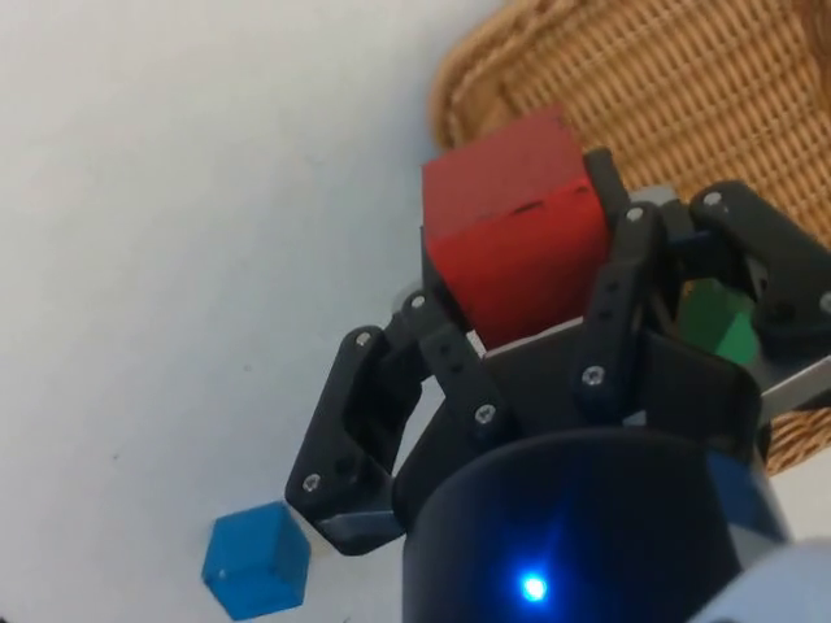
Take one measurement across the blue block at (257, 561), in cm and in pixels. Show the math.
True size ~ 7.6 cm
Opposite edges: (203, 576), (310, 548)
Size in pixels = sqrt((310 - 203)**2 + (576 - 548)**2) = 111 px
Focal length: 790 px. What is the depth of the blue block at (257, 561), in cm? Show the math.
Distance from the camera = focal length * true size / size in pixels = 790 * 7.6 / 111 = 54.1 cm
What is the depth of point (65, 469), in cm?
51.3
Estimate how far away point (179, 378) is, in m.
0.47
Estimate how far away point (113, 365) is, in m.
0.47
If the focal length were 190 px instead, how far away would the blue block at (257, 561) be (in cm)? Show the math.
Distance from the camera = focal length * true size / size in pixels = 190 * 7.6 / 111 = 13.0 cm
